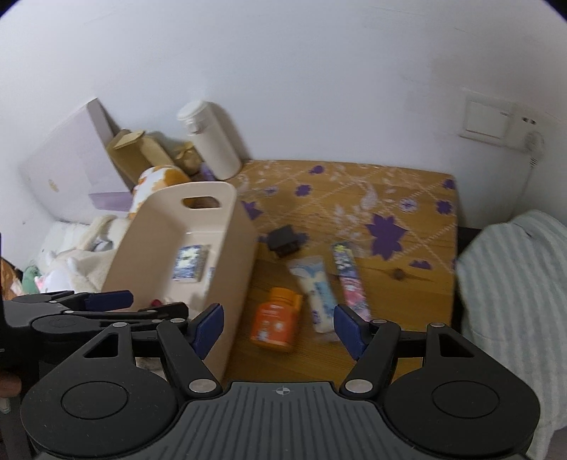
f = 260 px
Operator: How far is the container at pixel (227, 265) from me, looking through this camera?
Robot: roughly 12.2 inches
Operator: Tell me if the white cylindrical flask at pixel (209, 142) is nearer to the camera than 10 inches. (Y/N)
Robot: N
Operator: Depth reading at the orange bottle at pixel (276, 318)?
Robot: roughly 12.3 inches
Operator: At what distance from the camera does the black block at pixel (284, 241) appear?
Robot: roughly 14.8 inches
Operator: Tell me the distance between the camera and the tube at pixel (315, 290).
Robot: roughly 13.2 inches
